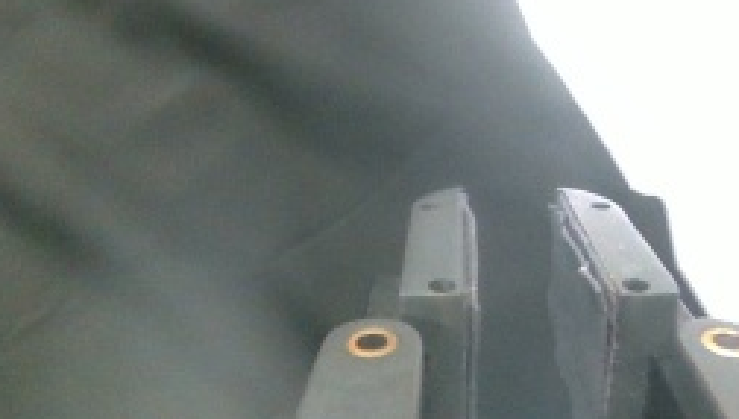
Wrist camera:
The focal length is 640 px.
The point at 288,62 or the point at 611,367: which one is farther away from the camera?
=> point at 288,62
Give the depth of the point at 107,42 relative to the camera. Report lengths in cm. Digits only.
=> 22.0
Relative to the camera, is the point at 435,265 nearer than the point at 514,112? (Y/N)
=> Y.
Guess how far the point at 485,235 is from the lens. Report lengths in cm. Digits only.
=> 16.4
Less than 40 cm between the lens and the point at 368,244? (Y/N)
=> Y.
